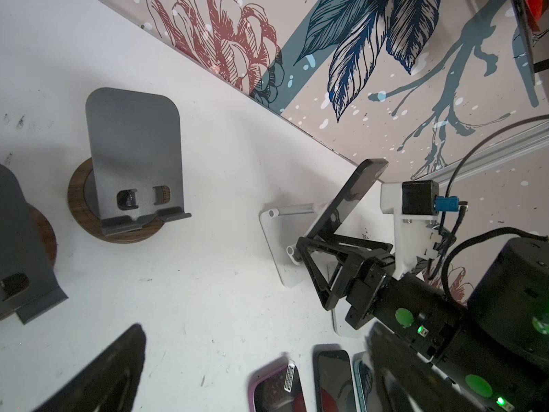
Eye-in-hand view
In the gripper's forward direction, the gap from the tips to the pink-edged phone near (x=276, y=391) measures 0.08 m.
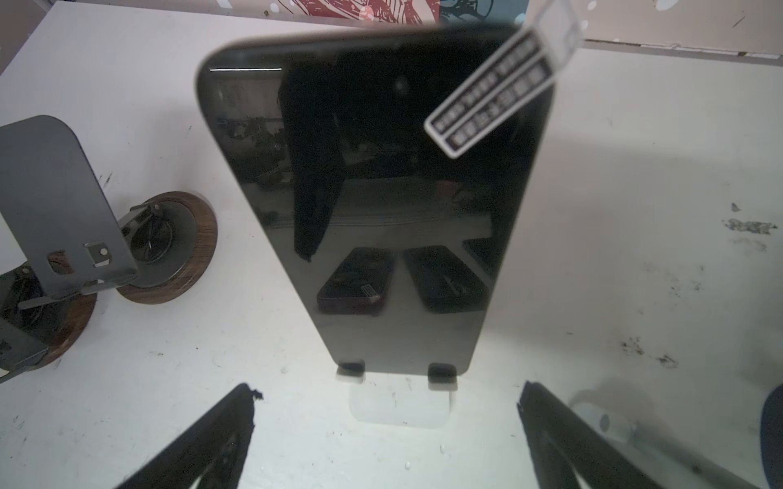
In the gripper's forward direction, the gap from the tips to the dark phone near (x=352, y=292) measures 0.02 m.
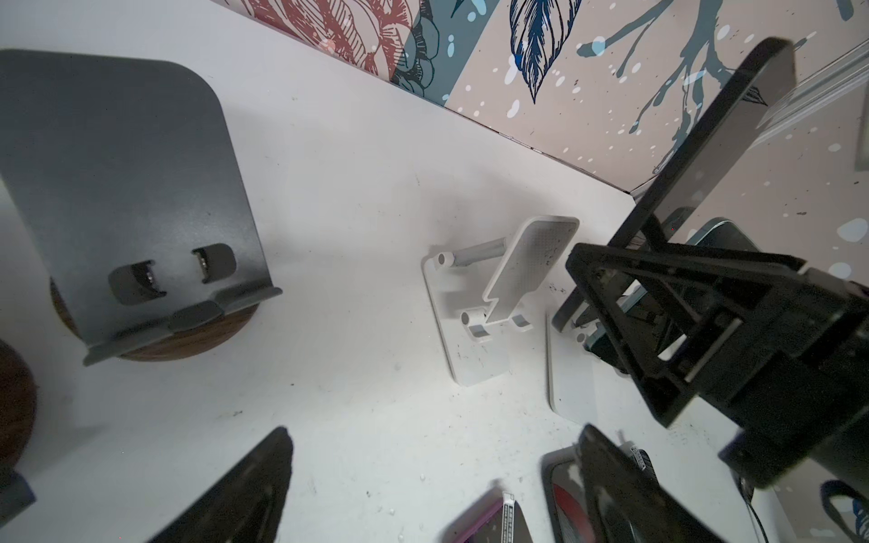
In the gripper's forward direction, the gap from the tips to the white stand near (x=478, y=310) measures 0.14 m.
